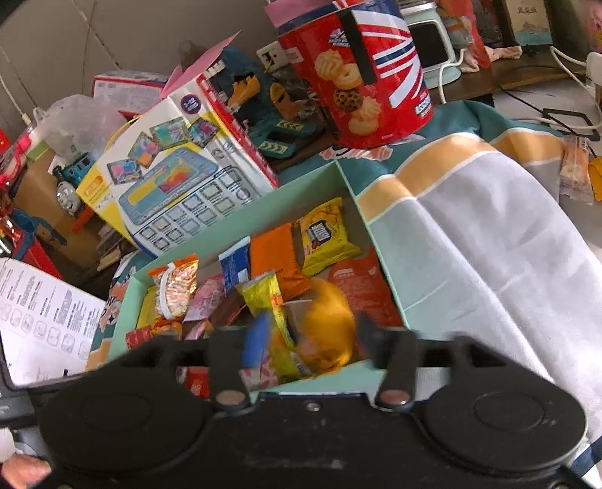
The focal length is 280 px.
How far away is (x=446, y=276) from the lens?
0.229 meters

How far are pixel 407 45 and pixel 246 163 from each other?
0.294 m

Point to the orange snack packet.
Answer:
[329, 331]

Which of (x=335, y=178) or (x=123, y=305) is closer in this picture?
(x=335, y=178)

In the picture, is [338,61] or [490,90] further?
[490,90]

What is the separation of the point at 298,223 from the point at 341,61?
0.217m

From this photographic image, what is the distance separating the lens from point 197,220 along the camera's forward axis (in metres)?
0.471

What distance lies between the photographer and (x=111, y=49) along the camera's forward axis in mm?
576

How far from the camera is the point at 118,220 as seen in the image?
1.412 feet

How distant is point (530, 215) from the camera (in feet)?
0.729

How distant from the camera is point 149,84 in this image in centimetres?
59.7

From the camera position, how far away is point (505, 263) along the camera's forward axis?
0.209 meters

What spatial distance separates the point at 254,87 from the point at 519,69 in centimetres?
58.6

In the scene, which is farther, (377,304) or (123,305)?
(123,305)

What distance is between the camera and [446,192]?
11.21 inches

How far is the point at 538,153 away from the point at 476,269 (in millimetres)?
225

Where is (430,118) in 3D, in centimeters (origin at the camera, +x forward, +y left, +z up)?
(37.7, -18.6, 20.3)

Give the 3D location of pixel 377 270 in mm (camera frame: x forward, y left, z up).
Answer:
(261, -62, -21)
